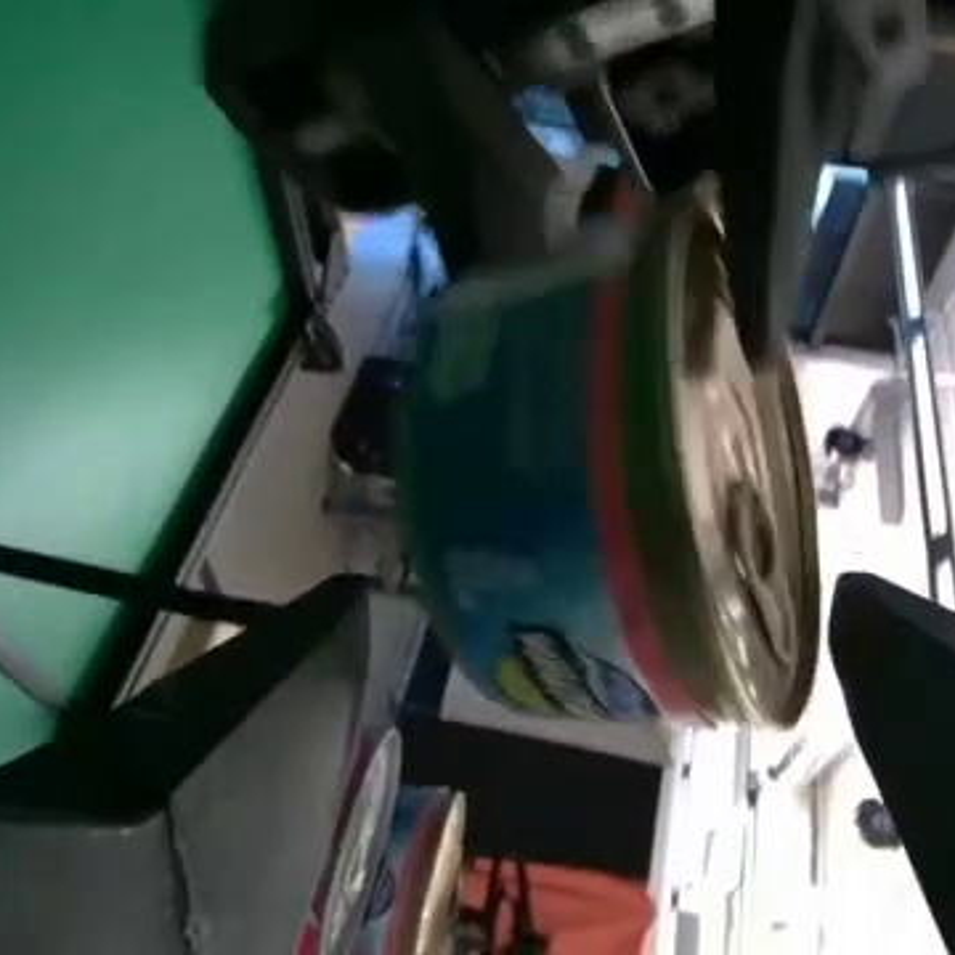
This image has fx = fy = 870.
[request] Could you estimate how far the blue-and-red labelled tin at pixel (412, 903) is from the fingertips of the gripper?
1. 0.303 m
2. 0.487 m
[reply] 1.
